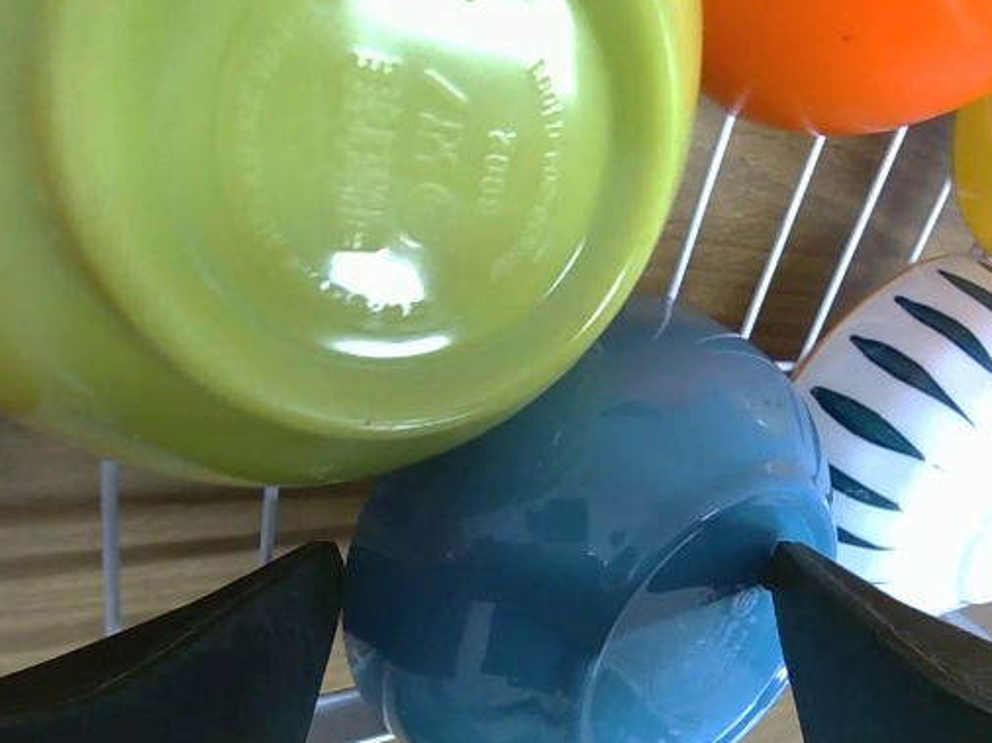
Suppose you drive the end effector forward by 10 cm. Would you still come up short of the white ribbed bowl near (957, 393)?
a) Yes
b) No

b

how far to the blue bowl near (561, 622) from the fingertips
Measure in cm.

2.6 cm

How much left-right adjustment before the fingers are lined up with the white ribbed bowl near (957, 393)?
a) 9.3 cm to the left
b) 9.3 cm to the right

b

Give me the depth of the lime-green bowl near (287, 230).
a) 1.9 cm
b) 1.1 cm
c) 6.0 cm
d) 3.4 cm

c

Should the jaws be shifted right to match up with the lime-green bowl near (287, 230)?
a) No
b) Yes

a

